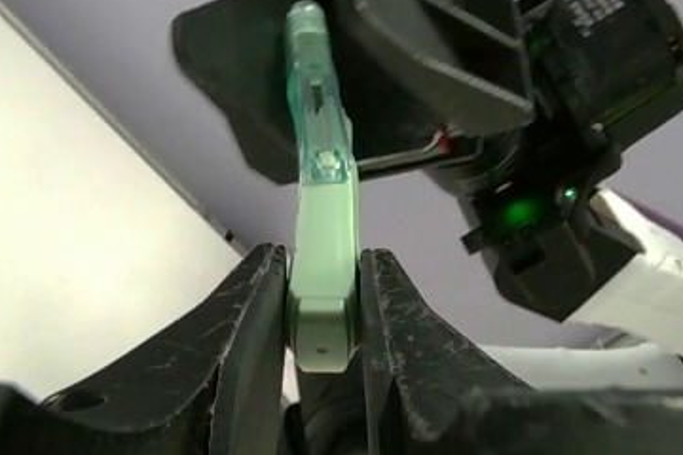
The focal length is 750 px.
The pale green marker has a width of 1.3 cm.
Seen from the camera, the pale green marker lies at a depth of 15.6 cm.
